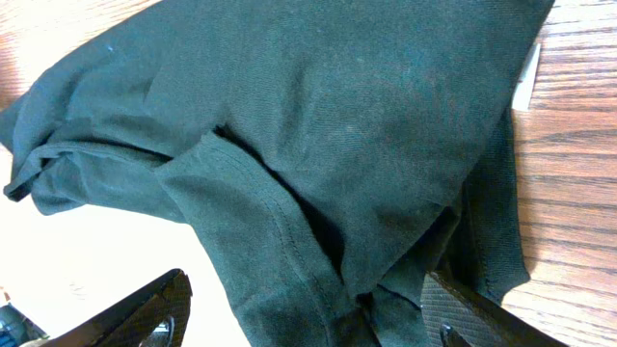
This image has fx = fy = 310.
**Question:** Is the fabric at 287,123 less than 56mm away from the gripper tips or not? Answer yes or no.
**Answer:** no

